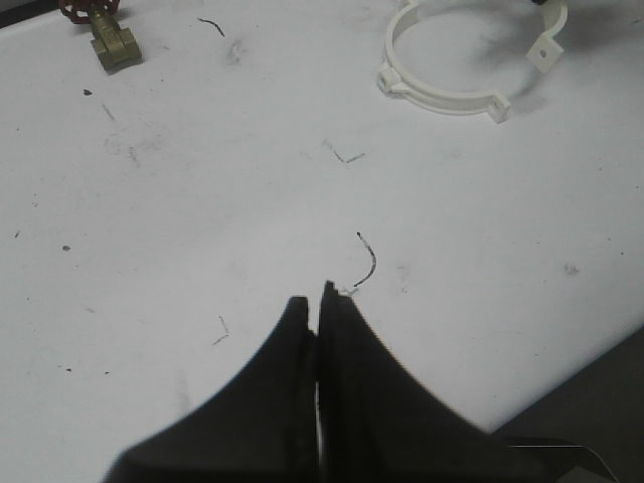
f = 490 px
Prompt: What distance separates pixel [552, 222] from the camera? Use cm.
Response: 36.2 cm from the camera.

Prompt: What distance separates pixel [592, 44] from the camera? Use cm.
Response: 45.1 cm from the camera.

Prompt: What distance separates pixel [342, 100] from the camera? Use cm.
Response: 41.8 cm from the camera.

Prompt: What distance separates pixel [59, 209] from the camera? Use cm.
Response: 36.3 cm from the camera.

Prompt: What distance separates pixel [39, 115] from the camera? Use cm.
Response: 40.5 cm from the camera.

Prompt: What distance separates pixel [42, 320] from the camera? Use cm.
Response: 32.3 cm from the camera.

